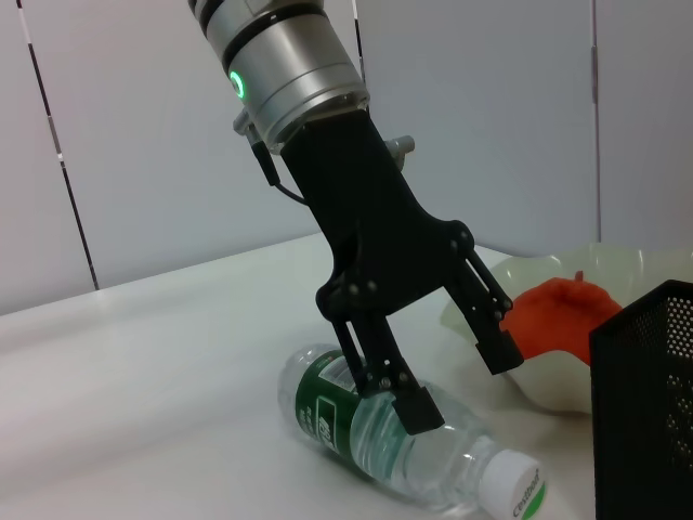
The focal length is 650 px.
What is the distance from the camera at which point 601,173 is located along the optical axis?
0.593m

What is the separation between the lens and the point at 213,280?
31.20 inches

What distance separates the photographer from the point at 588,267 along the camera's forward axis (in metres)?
0.525

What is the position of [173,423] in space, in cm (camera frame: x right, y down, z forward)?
(-13.0, 11.7, 47.8)

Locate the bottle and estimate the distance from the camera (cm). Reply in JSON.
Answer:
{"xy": [401, 444], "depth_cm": 33.7}

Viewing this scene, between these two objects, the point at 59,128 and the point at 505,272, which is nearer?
the point at 505,272

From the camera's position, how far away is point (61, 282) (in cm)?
82.5

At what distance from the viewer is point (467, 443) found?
1.086 feet

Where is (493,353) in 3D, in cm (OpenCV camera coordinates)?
(6.6, 4.4, 31.3)

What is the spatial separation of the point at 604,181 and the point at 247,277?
0.412 meters

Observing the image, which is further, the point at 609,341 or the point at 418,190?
the point at 418,190

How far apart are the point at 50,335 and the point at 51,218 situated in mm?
182

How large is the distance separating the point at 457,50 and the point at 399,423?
0.501m

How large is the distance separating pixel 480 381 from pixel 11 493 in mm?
319

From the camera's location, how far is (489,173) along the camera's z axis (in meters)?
0.730

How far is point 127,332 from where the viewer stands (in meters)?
0.664

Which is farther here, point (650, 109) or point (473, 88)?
point (473, 88)

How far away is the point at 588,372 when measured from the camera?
0.359 metres
